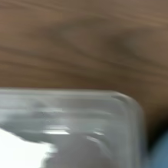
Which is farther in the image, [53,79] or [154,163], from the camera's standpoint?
[53,79]

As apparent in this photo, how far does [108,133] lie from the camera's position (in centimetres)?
28.3

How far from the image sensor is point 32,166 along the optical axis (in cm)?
26.4

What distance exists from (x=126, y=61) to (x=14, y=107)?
0.145 m

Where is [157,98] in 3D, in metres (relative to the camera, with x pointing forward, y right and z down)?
(0.303, 0.092, 0.018)

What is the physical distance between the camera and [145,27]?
347 mm

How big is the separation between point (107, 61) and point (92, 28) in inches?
2.04

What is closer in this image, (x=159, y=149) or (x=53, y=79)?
(x=159, y=149)

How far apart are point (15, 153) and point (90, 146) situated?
2.98 inches

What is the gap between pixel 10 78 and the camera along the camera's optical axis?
31.7cm

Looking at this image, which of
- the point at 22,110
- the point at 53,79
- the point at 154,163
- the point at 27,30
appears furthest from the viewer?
the point at 27,30

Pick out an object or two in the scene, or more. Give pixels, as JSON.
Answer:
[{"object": "clear tub", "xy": [119, 113]}]

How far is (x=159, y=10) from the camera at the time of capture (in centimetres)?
35.9

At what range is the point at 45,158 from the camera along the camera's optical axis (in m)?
0.272

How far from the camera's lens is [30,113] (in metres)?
0.291

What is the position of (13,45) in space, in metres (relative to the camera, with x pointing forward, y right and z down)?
(0.336, -0.084, -0.046)

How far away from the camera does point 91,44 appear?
336 mm

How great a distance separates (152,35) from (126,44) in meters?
0.040
